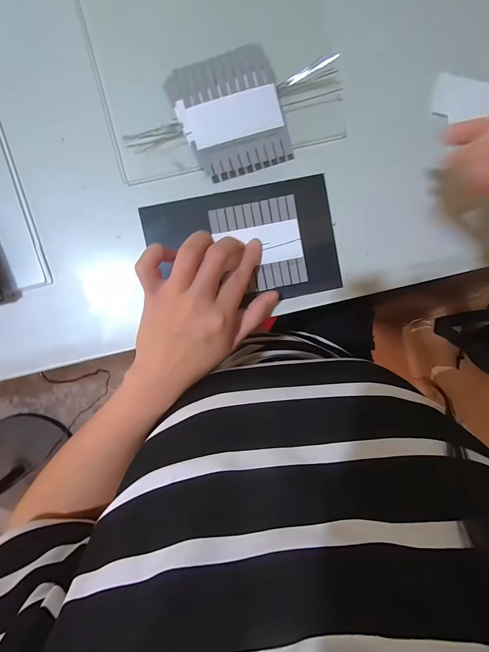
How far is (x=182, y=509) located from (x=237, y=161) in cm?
27.0

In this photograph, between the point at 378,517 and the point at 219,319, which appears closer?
the point at 378,517

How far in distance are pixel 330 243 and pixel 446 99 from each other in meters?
0.166

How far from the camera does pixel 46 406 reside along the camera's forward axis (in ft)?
3.301

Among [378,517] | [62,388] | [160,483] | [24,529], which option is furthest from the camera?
[62,388]

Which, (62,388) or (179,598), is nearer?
(179,598)

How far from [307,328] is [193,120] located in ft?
1.191

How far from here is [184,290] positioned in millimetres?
214

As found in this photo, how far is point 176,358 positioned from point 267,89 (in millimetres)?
241

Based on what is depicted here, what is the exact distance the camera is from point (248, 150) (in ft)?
0.809

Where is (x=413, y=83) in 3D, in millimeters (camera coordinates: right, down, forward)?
(161, -231, 270)

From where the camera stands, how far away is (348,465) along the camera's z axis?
18.6cm

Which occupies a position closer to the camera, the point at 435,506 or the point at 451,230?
the point at 435,506

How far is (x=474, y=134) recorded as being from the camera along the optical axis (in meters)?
0.190

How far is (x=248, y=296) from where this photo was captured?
0.262 metres

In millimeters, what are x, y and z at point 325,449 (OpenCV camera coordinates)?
(55, 84, 193)

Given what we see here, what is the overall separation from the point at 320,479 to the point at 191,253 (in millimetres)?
175

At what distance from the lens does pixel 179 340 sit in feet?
0.740

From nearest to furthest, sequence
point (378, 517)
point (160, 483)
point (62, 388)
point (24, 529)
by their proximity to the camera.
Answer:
point (378, 517) → point (160, 483) → point (24, 529) → point (62, 388)

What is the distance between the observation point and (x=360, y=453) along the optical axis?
0.622 ft

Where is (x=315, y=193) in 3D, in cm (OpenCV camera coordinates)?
(6.5, -12.2, 26.2)

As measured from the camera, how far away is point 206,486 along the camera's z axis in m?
0.182

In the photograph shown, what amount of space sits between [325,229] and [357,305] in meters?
0.247
